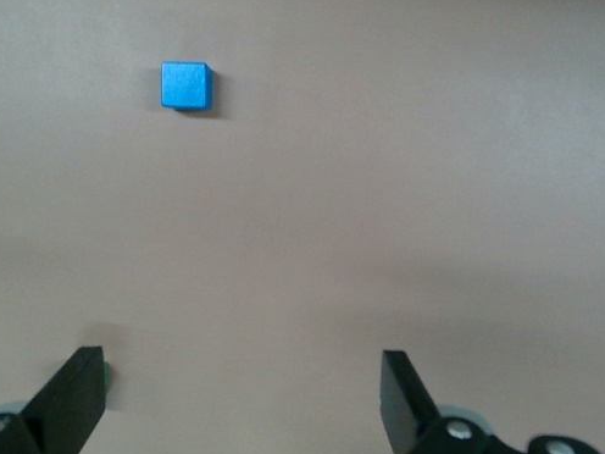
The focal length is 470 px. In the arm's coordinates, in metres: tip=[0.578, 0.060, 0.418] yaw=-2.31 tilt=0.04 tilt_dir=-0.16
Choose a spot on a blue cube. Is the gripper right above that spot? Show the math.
Blue cube: at (187, 86)
Going straight down, the gripper lands at: (273, 209)
Gap right in the image ≈ -0.092 m
Gap up in the image ≈ 0.144 m
Image right, in the arm's axes = (cos(yaw), sin(yaw)) = (cos(-2.31), sin(-2.31)) = (-0.674, -0.739)
Image up, in the arm's axes = (-sin(yaw), cos(yaw)) = (0.739, -0.674)
Move = gap right · image right + gap up · image up = -0.092 · (-0.674, -0.739) + 0.144 · (0.739, -0.674) = (0.168, -0.029) m
Goal = tip + move = (0.578, 0.060) + (0.168, -0.029) = (0.746, 0.031) m
Length of the move = √(0.168² + (-0.029)²) = 0.170 m
Lined up (within 0.02 m)? 0.170 ≥ 0.02, so no
